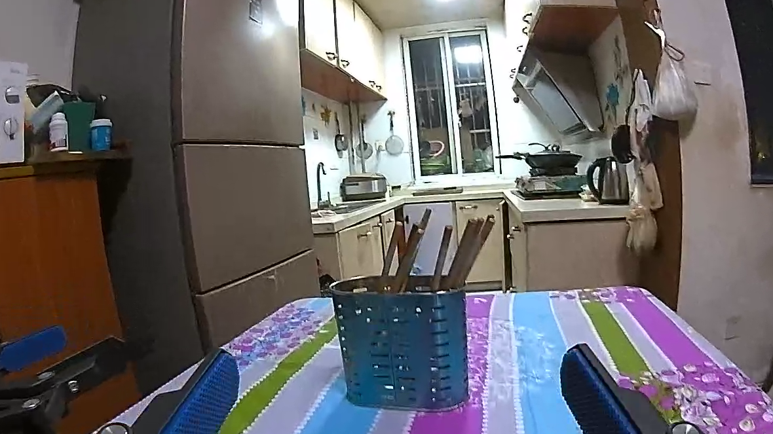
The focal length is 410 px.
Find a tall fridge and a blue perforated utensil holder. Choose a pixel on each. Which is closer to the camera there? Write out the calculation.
Tall fridge: at (189, 43), depth ~ 79.1 cm
Blue perforated utensil holder: at (404, 345), depth ~ 41.6 cm
Comparison: 41.6 < 79.1
Closer: blue perforated utensil holder
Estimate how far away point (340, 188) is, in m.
3.315
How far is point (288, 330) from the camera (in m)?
0.710
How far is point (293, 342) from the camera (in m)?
0.655
